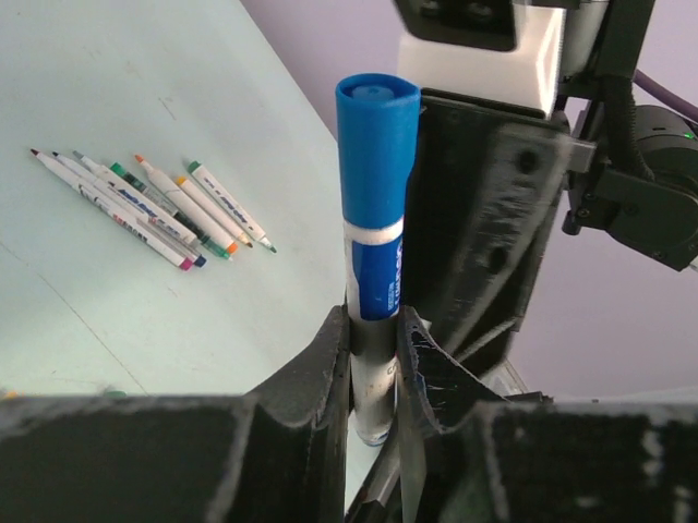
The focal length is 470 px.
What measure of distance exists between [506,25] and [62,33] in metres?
0.414

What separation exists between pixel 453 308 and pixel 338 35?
0.602 m

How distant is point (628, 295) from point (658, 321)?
0.177ft

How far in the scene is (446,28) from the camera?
0.156 metres

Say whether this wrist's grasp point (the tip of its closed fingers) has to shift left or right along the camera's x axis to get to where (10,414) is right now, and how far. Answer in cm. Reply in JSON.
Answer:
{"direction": "left", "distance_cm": 3.4}

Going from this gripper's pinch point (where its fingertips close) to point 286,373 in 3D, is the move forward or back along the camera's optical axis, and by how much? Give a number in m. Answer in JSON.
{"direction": "back", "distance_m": 0.056}

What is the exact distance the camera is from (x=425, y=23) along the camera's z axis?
0.158 m

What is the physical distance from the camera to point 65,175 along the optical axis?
0.349m

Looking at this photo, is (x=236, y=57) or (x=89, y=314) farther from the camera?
(x=236, y=57)

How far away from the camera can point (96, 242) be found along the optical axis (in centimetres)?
35.0

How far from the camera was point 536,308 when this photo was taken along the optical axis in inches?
27.09

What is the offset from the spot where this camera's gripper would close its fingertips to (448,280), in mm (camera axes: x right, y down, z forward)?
(27, -11, 15)

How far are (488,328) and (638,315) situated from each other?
56.4 centimetres

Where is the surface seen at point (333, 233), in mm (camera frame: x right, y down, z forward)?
(-17, -33, 562)

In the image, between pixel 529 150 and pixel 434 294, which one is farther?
pixel 434 294

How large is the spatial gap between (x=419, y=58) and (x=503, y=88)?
0.033 meters

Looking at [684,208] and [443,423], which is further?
[684,208]

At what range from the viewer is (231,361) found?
38.3 cm

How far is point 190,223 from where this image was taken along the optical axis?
41.0 centimetres

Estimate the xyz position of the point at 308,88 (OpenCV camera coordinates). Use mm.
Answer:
(-60, -260, 711)

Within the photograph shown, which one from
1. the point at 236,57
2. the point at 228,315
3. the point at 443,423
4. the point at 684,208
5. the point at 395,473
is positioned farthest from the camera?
the point at 236,57

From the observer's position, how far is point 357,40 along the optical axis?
0.654m

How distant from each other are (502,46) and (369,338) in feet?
0.346

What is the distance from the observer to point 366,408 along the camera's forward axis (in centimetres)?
15.3

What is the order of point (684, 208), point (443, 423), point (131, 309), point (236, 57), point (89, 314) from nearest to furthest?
point (443, 423), point (684, 208), point (89, 314), point (131, 309), point (236, 57)

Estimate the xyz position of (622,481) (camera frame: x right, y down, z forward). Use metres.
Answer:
(0.018, 0.015, 0.030)

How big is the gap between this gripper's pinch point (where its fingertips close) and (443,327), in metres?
0.032
